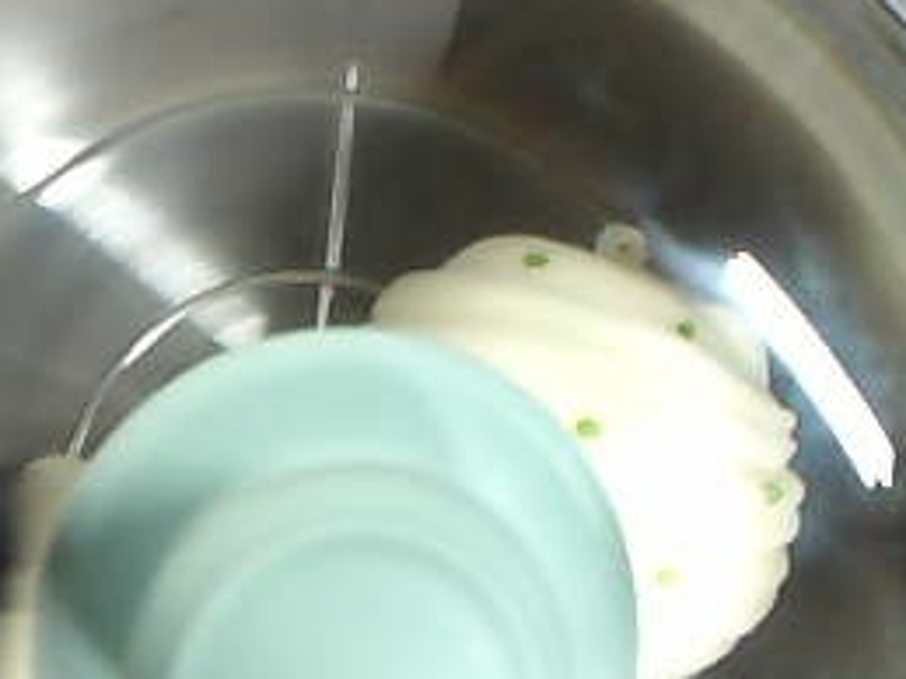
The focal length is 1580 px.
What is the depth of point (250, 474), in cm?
11.3
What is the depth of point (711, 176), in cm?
16.6
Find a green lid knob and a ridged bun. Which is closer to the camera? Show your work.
Green lid knob: pixel (337, 628), depth ≈ 10.4 cm
Ridged bun: pixel (666, 418), depth ≈ 16.6 cm
Depths: 10.4 < 16.6
Answer: green lid knob
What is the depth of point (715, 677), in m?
0.17
